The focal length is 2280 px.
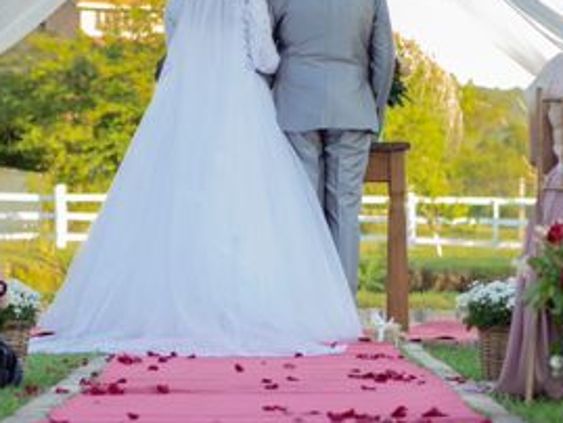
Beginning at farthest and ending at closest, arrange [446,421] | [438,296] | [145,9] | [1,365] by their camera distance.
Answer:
[145,9], [438,296], [1,365], [446,421]

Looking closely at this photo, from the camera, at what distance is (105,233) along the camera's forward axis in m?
10.8

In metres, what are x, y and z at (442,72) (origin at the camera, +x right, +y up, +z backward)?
(1.91, 1.64, -27.03)

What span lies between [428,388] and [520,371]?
0.70 m

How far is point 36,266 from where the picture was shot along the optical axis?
18632 millimetres

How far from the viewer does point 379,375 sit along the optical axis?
8.53 m

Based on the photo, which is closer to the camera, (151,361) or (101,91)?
(151,361)

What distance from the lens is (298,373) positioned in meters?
8.91

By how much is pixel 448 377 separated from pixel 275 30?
3.01m

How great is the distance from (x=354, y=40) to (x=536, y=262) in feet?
14.1

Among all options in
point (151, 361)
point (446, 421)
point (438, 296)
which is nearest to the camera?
point (446, 421)

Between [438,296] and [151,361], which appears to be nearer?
[151,361]

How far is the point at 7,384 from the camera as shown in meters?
8.21

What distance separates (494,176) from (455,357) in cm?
4022

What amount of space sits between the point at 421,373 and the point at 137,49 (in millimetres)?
24103

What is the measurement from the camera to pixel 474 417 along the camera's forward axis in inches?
275

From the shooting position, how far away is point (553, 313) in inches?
282

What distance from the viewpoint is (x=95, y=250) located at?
426 inches

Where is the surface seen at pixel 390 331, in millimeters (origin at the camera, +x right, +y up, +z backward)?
(534, -591, -11172)

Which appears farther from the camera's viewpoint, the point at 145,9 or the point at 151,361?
the point at 145,9

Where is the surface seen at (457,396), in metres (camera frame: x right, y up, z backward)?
(0.61, -0.64, -7.87)

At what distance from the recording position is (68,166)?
101 feet

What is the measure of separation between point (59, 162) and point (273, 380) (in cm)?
2265
